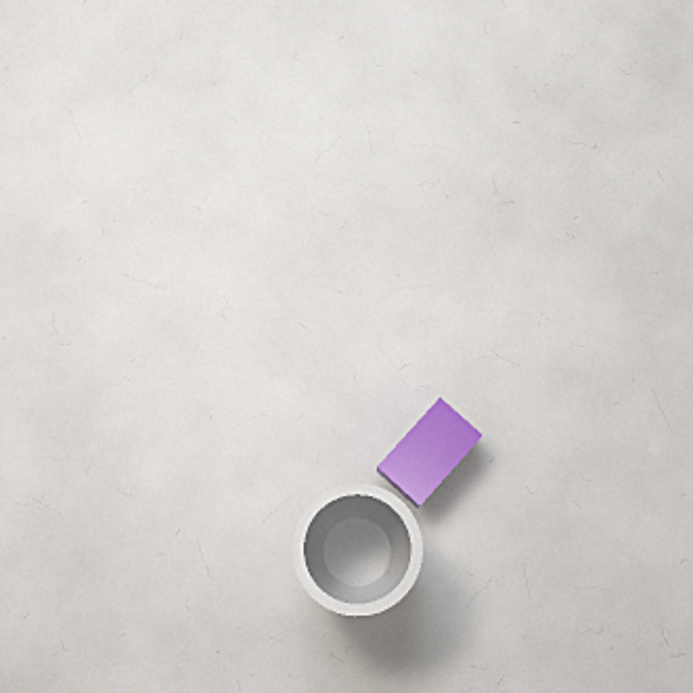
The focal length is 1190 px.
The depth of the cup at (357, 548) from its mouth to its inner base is 0.053 m.
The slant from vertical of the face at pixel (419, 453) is 90°.
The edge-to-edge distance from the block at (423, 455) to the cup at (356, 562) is 0.009 m.
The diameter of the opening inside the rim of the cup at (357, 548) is 0.046 m.
